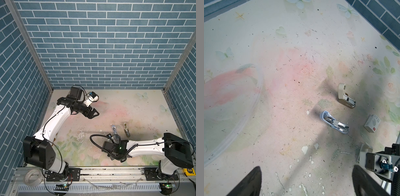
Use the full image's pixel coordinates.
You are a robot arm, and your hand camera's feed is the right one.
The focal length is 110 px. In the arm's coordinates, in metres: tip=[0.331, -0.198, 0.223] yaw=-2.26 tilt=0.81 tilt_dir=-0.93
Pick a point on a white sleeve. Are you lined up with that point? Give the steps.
White sleeve: pixel (372, 123)
Going straight down, the gripper lands at: (285, 153)
Offset right in the image ≈ 0.282 m
Offset up in the image ≈ 0.084 m
Image right, in the arm's axes = (cos(yaw), sin(yaw)) = (cos(-2.26), sin(-2.26)) = (-0.636, -0.772)
Image up, in the arm's axes = (-sin(yaw), cos(yaw)) = (0.772, -0.636)
Move = offset right · image right + offset up · image up = 0.282 · (-0.636, -0.772) + 0.084 · (0.772, -0.636) = (-0.115, -0.271) m
Target = tip + move = (0.331, -0.198) + (-0.115, -0.271) = (0.216, -0.469) m
Distance to move = √((-0.115)² + (-0.271)²) = 0.294 m
Lined up (within 0.02 m)? 0.294 ≥ 0.02, so no
